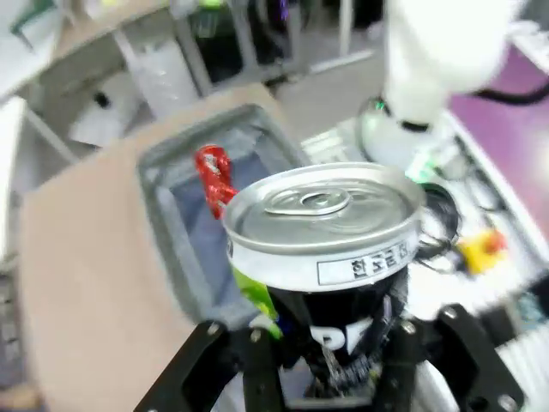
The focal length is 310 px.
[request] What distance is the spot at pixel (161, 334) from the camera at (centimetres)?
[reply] The spot at pixel (161, 334) sits about 40.6 cm away.
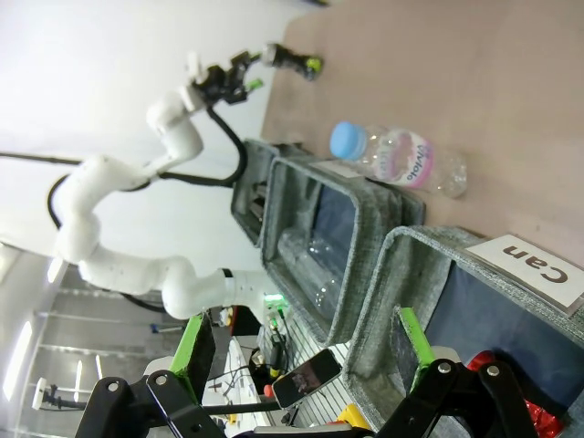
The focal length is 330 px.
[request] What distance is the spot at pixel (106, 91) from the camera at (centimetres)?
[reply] The spot at pixel (106, 91) sits about 117.6 cm away.
